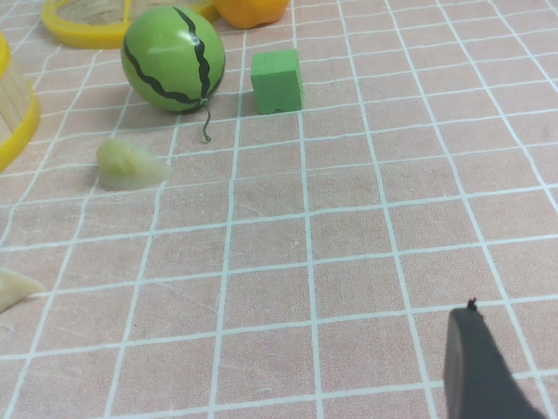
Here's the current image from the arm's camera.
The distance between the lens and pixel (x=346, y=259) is 29 cm.
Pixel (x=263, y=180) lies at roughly 36 cm from the camera.
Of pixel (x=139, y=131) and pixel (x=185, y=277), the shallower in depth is pixel (x=185, y=277).
